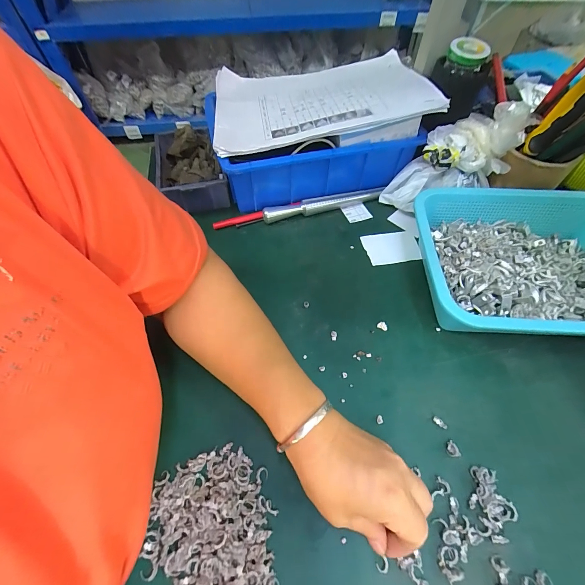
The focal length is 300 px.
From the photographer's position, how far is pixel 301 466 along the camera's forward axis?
0.217m

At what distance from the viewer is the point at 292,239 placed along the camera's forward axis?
426 mm

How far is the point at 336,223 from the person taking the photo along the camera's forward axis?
0.441 meters

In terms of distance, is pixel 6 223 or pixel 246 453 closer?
pixel 6 223

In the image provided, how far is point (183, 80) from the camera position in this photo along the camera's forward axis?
228.2 cm

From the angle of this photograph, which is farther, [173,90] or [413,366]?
[173,90]

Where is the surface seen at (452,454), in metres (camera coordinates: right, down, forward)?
(0.149, 0.150, 0.279)

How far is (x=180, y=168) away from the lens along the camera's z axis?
449 millimetres

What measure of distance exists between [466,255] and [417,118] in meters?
0.204

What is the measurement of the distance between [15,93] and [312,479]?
26.8 centimetres

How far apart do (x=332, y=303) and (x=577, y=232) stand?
327mm

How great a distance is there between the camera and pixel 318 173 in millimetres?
439

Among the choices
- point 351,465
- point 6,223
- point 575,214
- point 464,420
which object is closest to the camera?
point 6,223

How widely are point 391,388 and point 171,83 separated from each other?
2839 millimetres

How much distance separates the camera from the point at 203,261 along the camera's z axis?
26.9 cm

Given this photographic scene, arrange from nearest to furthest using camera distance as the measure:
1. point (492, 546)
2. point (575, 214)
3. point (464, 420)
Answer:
point (492, 546)
point (464, 420)
point (575, 214)

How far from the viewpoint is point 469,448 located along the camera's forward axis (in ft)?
0.928

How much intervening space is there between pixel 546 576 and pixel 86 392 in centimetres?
36.0

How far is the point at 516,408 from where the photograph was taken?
305mm

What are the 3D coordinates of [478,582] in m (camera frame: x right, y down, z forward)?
(0.145, 0.224, 0.233)

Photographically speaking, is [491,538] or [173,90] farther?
[173,90]

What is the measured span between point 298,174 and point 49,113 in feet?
1.071

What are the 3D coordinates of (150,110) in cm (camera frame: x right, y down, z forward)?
(-107.5, -138.0, 226.7)
